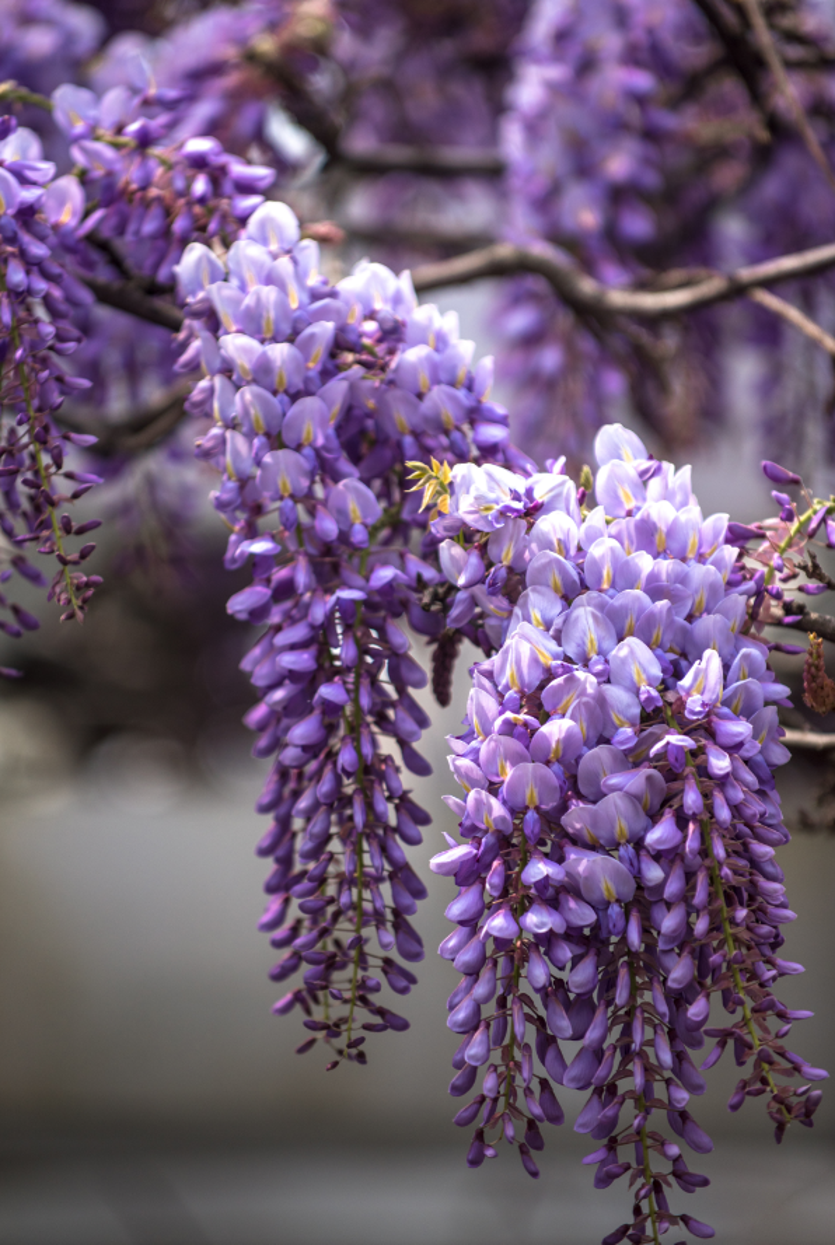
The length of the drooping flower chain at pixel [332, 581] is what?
9.7 in.
